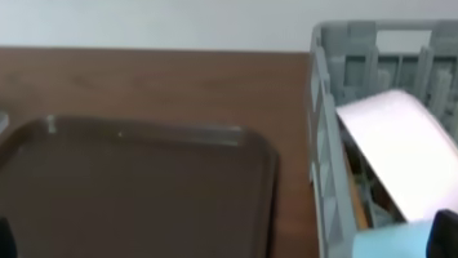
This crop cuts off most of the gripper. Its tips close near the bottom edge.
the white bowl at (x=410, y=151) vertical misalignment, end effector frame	down: 6.2 cm
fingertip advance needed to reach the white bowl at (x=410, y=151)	14.4 cm
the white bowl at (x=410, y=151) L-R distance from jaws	right: 11.8 cm
